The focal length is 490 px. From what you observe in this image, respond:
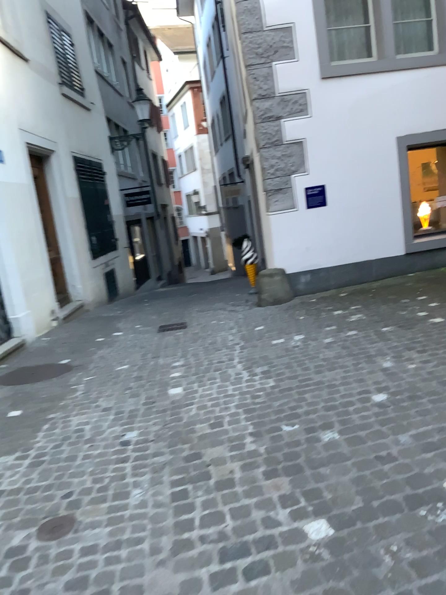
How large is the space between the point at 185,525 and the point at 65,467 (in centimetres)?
98

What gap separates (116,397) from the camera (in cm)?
379

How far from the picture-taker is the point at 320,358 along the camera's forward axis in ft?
12.7

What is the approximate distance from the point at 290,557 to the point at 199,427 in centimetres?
130

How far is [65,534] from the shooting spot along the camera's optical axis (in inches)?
82.7

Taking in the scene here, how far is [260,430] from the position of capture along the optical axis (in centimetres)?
280

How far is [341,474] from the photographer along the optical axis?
2.19 metres

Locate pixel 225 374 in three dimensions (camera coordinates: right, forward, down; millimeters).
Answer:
(27, 3928, 661)

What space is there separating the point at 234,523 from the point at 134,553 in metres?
0.41

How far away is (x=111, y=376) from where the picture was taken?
4.37 meters

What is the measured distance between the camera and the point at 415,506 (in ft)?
6.16

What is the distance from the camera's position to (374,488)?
2.04m

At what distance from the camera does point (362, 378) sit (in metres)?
3.25

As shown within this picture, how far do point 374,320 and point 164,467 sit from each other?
277 centimetres

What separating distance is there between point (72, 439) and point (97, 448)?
0.28m

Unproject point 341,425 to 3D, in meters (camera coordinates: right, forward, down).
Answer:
(0.64, 2.65, 0.72)

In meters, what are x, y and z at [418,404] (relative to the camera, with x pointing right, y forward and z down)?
(1.06, 2.68, 0.62)
